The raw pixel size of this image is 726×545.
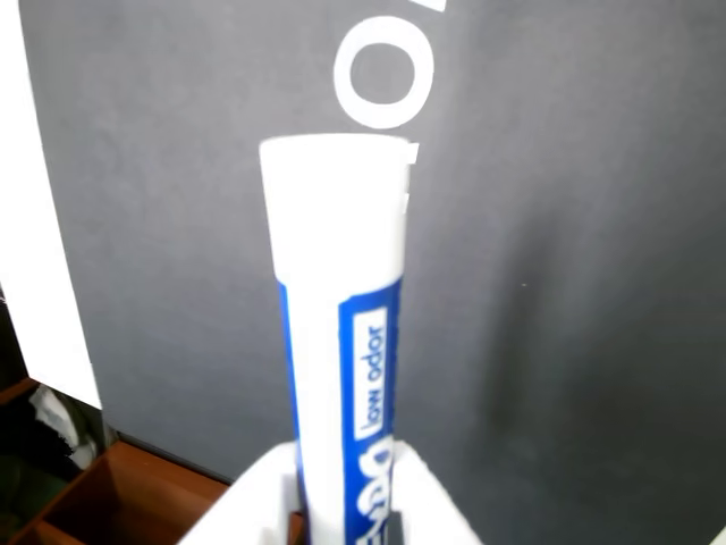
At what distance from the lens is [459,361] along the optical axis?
194 mm

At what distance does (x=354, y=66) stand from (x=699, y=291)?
158 mm

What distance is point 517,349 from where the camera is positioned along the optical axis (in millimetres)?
182

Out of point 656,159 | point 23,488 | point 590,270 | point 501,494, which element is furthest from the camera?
point 23,488

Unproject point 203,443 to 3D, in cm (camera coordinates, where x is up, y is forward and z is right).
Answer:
(-12.3, 29.3, -11.7)

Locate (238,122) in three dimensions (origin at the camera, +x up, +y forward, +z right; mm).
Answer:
(72, 182, -56)

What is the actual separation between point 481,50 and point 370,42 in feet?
0.137

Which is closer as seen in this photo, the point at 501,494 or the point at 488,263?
the point at 488,263

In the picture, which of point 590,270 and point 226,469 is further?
point 226,469

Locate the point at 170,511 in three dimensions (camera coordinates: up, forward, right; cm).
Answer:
(-98.3, 165.7, -80.0)

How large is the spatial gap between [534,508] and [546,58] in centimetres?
21.8

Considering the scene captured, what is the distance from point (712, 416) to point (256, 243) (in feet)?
0.728

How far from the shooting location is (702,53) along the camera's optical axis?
4.78 inches

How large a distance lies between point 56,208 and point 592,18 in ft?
0.958

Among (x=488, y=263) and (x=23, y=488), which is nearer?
(x=488, y=263)

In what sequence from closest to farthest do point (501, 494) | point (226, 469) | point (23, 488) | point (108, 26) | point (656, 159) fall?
1. point (656, 159)
2. point (108, 26)
3. point (501, 494)
4. point (226, 469)
5. point (23, 488)

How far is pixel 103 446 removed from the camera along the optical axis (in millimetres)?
1645

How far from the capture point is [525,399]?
19.1cm

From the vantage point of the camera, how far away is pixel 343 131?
0.168 meters

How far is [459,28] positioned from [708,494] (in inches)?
9.14

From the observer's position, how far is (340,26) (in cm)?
15.2

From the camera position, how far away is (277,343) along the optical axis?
9.05 inches

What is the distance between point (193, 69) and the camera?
0.586ft
